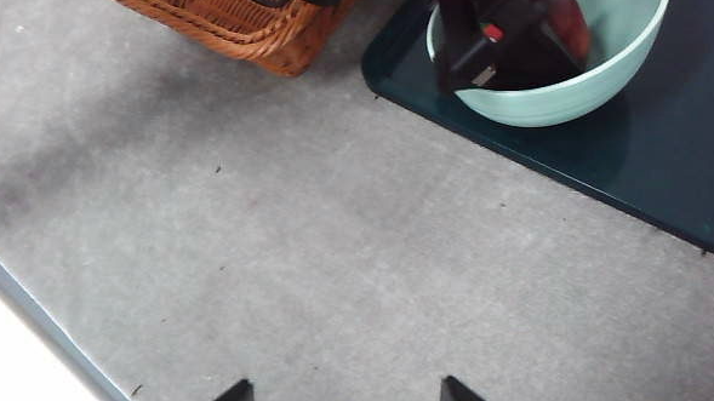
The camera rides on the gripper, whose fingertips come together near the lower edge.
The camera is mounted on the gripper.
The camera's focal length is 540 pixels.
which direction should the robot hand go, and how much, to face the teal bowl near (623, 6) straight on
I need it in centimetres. Right: 15.2 centimeters / up: 9.5 centimeters.
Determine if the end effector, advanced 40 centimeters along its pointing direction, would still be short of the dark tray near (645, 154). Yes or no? No.
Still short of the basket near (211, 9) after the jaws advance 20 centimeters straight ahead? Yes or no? Yes.
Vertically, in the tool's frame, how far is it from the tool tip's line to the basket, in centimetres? Up: 10.5 centimeters.
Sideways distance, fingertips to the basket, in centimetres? Left: 10.8 centimeters.
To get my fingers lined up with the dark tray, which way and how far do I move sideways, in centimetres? Right: 16.5 centimeters.
